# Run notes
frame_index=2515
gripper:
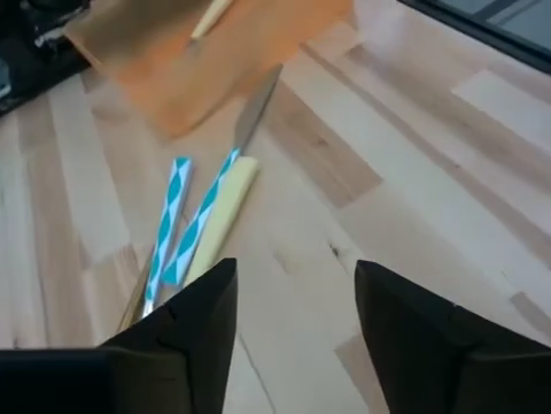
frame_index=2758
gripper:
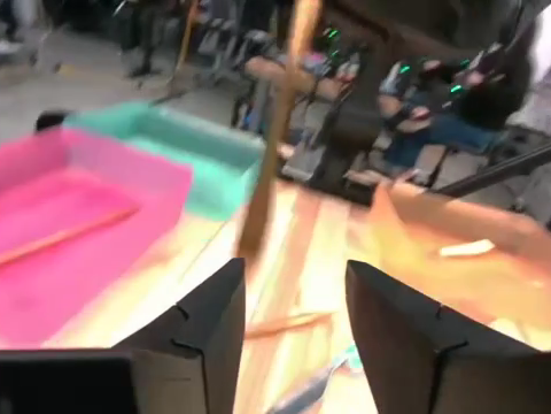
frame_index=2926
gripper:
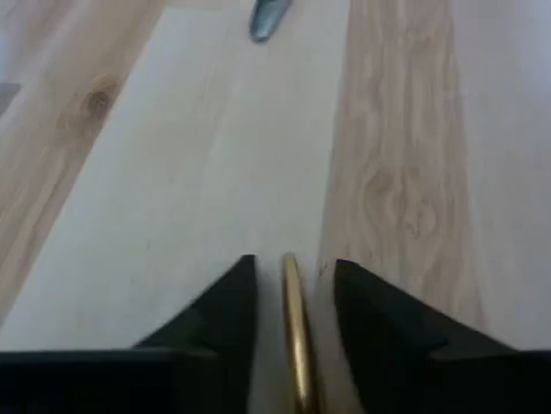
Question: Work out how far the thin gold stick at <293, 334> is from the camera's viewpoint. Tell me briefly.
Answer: Approximately 85 mm.

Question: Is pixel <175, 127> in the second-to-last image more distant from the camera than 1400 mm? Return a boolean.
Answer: False

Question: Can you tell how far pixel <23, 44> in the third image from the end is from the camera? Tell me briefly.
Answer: Approximately 408 mm.

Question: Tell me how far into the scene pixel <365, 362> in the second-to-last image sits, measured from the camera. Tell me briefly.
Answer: 91 mm or so.

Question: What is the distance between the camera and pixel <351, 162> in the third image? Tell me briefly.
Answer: Looks like 113 mm.

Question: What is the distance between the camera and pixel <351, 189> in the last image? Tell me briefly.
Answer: Around 102 mm.

